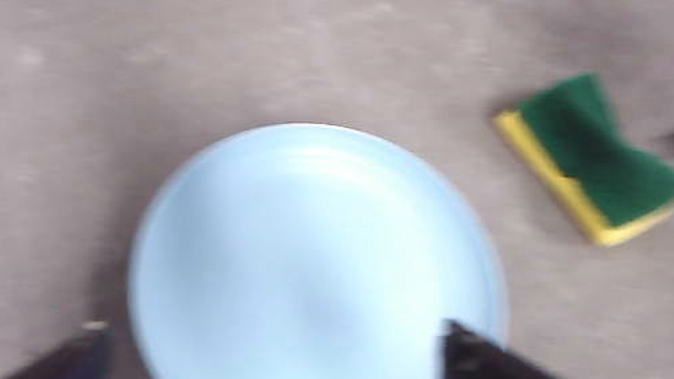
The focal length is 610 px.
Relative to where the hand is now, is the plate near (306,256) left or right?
right
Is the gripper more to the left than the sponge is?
yes
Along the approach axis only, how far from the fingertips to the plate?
8.6 inches
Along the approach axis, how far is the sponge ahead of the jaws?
9.7 inches
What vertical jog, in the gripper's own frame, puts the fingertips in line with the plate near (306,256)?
down 3.1 inches
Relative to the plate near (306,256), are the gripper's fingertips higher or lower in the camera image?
lower
